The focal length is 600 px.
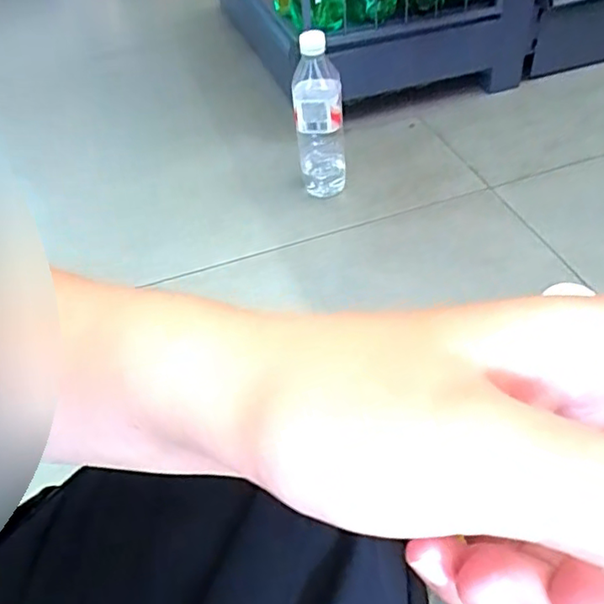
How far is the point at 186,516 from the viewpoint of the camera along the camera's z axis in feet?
0.968

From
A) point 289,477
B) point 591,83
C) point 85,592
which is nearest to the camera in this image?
point 289,477

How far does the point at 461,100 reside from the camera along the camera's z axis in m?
1.043

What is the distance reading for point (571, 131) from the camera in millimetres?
932

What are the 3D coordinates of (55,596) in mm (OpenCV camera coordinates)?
(-122, 145, 296)

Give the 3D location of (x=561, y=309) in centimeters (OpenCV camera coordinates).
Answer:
(5.6, 0.2, 12.9)

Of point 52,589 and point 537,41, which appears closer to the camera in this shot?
point 52,589

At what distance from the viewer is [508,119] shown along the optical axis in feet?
3.191

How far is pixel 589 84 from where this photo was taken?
1023 millimetres

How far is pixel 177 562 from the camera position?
0.290 m

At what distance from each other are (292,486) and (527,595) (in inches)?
2.34

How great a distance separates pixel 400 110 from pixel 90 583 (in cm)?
92.2

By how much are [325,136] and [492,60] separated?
396 millimetres

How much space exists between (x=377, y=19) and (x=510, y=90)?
0.930ft

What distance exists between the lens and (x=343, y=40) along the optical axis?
0.929 metres

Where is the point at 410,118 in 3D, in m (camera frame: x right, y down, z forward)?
(0.183, -0.312, 1.018)

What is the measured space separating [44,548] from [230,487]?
0.110 meters

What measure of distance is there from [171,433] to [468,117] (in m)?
0.964

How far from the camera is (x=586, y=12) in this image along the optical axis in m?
1.022

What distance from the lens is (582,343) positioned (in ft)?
0.423

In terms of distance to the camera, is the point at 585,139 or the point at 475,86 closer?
the point at 585,139

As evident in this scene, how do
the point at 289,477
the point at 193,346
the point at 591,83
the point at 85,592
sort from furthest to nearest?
the point at 591,83
the point at 85,592
the point at 193,346
the point at 289,477
